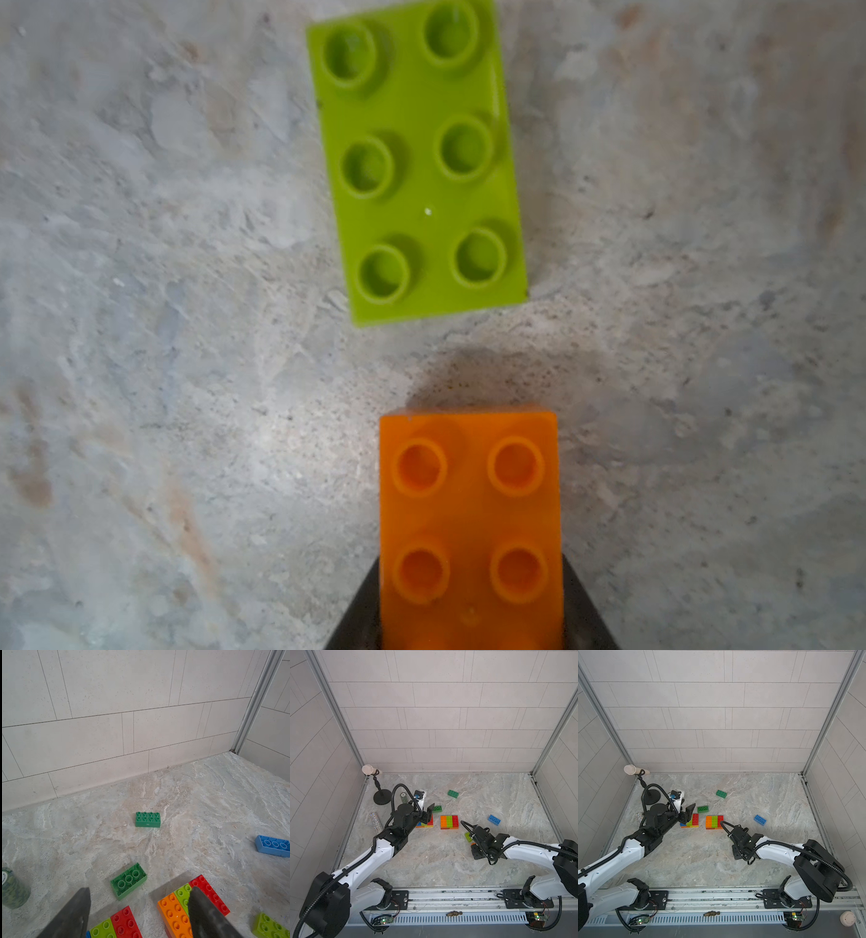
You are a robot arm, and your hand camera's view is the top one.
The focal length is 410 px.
Do you know how far the fingertips are from the orange brick at column 468, row 492?
3.1 cm.

